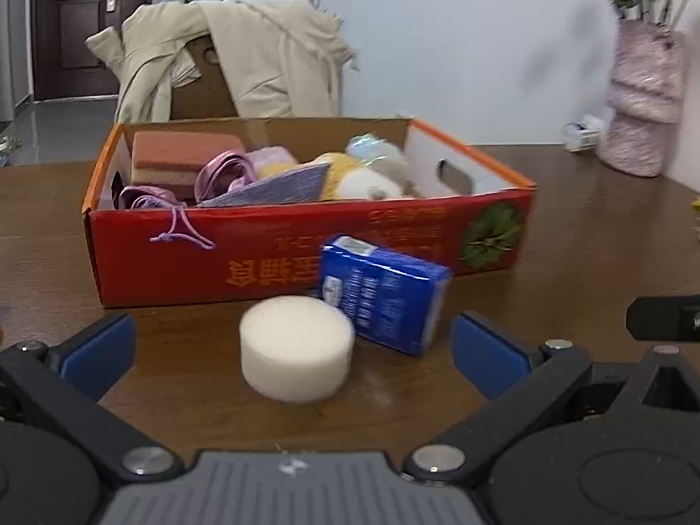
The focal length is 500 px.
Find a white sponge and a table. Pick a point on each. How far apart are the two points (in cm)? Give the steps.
White sponge: at (297, 345), depth ~ 23.9 cm
Table: at (596, 228), depth ~ 46.0 cm
Gap across the image ~ 32.0 cm
Depth gap = 46.0 - 23.9 = 22.1 cm
Total distance = sqrt(gap across the image**2 + depth gap**2) = sqrt(32.0**2 + 22.1**2) = 38.9 cm
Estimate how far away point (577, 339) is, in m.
0.289
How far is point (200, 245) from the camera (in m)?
0.295
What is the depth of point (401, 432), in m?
0.222
